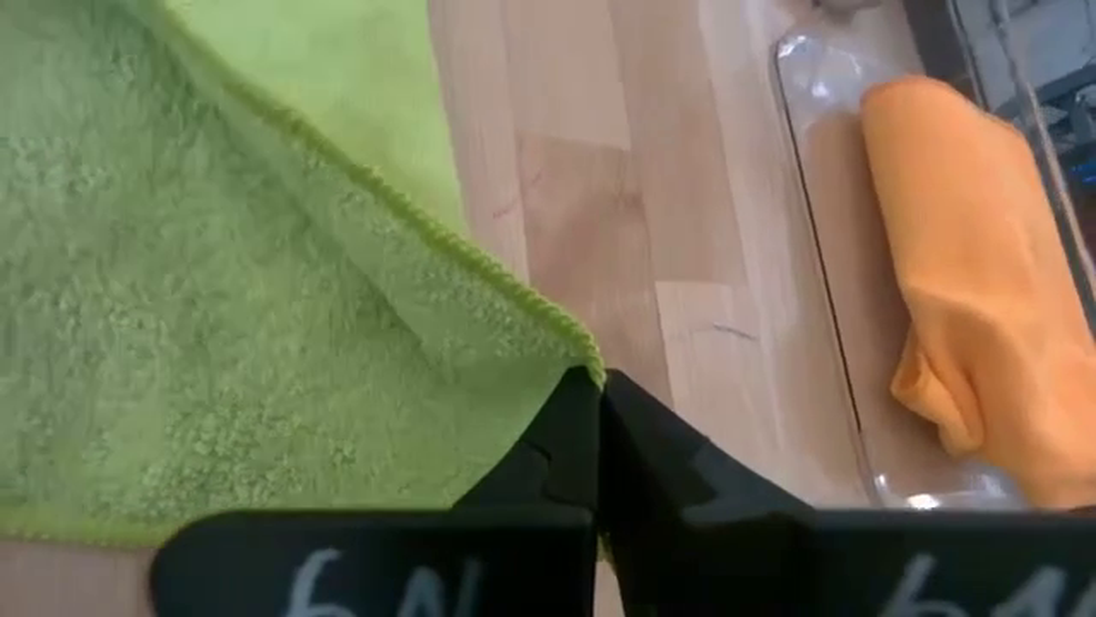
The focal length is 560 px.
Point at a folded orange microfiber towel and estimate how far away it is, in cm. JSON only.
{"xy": [968, 293], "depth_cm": 21.3}
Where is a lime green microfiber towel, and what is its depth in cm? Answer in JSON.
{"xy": [204, 343], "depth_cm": 11.5}
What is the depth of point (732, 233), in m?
0.209
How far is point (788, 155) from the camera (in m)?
0.238
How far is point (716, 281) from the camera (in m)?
0.199
